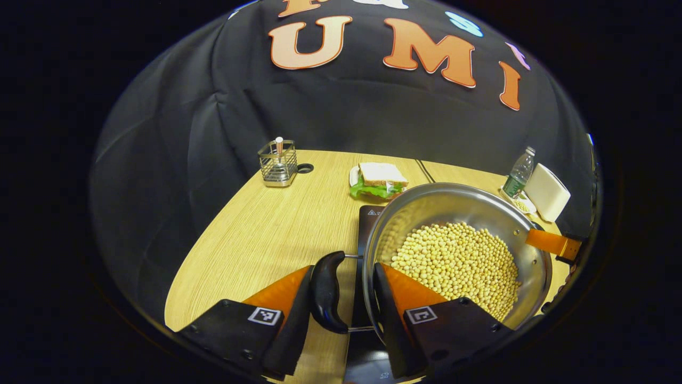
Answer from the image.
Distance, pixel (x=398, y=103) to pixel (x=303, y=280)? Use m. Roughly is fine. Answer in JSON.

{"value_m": 0.61}

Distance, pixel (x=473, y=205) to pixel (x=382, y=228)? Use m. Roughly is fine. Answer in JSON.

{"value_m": 0.17}

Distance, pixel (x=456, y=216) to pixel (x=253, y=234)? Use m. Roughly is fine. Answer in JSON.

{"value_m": 0.35}

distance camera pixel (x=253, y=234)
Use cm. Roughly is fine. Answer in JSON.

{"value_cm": 28}

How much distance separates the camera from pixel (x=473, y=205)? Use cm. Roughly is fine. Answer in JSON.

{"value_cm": 20}

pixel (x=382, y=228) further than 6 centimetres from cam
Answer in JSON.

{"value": true}

